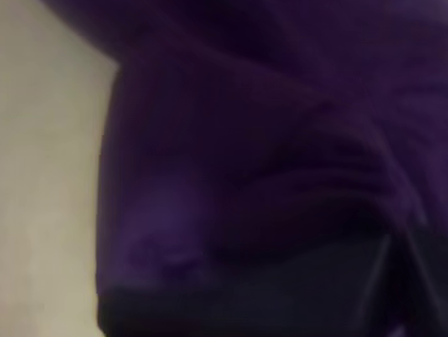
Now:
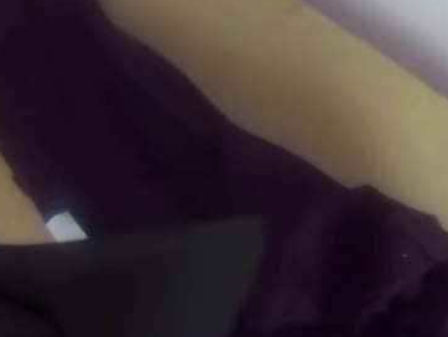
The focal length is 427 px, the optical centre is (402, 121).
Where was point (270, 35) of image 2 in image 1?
out of view
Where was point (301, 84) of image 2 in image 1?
out of view
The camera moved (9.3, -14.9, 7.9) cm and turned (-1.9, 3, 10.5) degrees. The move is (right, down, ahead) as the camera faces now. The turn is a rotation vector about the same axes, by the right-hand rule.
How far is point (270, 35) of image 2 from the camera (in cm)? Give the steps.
In image 1: out of view, so can't triangulate
Depth by eye ≈ 34.6 cm
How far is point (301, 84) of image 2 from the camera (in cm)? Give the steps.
In image 1: out of view, so can't triangulate
Depth by eye ≈ 33.0 cm
